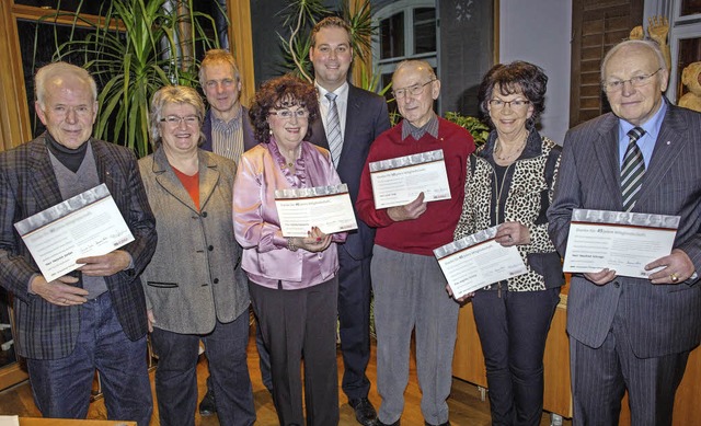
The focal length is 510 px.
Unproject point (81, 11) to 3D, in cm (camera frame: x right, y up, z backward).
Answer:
(-181, 136, -341)

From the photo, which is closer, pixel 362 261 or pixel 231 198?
pixel 231 198

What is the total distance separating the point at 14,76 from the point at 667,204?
3471mm

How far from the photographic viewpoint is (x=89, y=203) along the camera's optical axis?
1.72 meters

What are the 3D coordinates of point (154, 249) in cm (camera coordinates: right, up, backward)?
(-77, -14, -200)

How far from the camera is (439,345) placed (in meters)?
2.30

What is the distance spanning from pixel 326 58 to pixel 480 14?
3.14 metres

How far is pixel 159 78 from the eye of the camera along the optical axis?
2.74 metres

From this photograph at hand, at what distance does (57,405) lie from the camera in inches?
70.2

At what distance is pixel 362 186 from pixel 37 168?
51.3 inches

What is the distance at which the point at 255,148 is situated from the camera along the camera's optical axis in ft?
7.02

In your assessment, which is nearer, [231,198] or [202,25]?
[231,198]

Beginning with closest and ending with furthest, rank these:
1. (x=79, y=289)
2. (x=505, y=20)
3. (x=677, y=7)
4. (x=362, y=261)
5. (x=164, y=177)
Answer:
(x=79, y=289) < (x=164, y=177) < (x=362, y=261) < (x=677, y=7) < (x=505, y=20)

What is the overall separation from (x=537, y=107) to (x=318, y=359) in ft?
4.54

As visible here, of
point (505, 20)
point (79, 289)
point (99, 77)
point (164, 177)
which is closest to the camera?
point (79, 289)

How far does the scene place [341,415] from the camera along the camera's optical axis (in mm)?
2805

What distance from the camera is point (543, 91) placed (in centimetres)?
199

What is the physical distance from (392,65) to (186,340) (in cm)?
374

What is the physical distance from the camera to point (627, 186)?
5.52 feet

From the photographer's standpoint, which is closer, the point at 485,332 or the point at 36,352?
the point at 36,352

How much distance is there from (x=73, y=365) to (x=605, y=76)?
212 centimetres

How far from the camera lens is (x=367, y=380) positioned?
2773 mm

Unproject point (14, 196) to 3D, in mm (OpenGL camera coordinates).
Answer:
(-1135, 56, -1714)
